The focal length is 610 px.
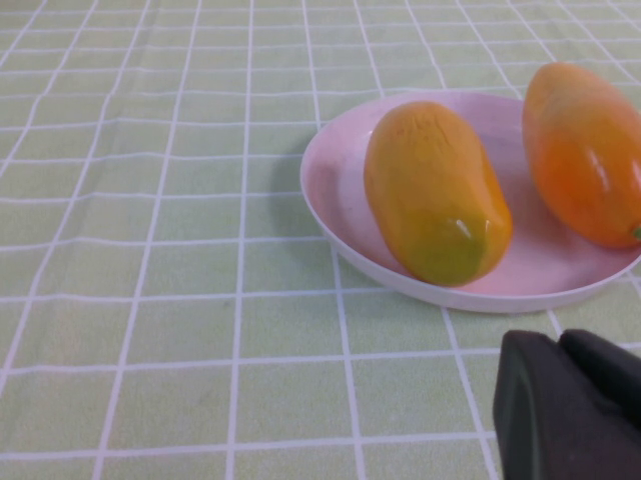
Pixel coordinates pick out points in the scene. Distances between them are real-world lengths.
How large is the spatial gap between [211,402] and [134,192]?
0.149 meters

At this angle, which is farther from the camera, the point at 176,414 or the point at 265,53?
the point at 265,53

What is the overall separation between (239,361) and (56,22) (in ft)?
1.280

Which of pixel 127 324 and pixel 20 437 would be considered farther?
pixel 127 324

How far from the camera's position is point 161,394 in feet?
0.802

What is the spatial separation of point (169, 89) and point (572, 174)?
27.5 cm

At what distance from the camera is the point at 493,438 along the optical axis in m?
0.231

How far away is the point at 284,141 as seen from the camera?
380 millimetres

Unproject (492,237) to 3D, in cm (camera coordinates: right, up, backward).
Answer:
(7.1, 0.7, -24.6)

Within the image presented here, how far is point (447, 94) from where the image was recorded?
38.6cm

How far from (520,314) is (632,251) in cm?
6.4

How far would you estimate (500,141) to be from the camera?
1.238 ft

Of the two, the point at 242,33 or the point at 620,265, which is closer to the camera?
the point at 620,265

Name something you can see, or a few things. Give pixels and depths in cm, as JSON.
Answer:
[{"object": "pink plate", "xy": [331, 191], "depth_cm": 33.7}]

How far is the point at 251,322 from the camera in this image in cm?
27.2

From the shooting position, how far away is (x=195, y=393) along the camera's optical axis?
0.802 ft

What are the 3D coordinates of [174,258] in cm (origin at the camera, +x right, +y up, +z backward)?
(-7.1, -0.2, -30.2)

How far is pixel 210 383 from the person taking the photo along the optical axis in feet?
0.815
